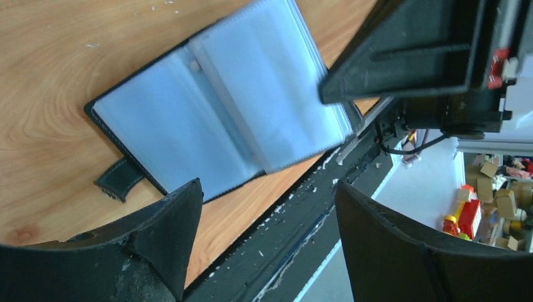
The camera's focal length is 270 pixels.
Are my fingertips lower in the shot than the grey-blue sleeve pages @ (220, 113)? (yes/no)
yes
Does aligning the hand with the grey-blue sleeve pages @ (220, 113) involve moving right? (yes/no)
no
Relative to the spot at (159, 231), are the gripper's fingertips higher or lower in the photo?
higher
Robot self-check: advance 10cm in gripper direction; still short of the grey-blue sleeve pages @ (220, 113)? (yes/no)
no
